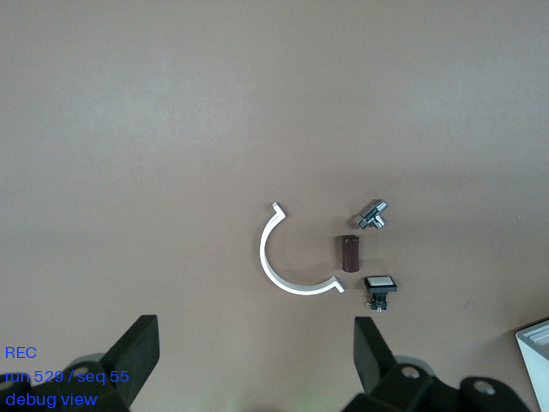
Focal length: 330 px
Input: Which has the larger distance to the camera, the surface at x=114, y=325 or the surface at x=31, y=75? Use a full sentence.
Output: Given the surface at x=114, y=325 and the surface at x=31, y=75, the farther one from the lens is the surface at x=114, y=325.
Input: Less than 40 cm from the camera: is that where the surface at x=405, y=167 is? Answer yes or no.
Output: No.
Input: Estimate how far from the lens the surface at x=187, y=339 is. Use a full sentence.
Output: The camera sees the surface at x=187, y=339 at a depth of 63.8 cm.
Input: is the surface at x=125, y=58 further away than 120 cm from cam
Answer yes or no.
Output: No.
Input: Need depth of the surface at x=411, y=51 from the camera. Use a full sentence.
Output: The camera depth at the surface at x=411, y=51 is 53.1 cm.
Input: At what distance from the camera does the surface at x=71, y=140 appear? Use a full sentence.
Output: The depth of the surface at x=71, y=140 is 55.9 cm.
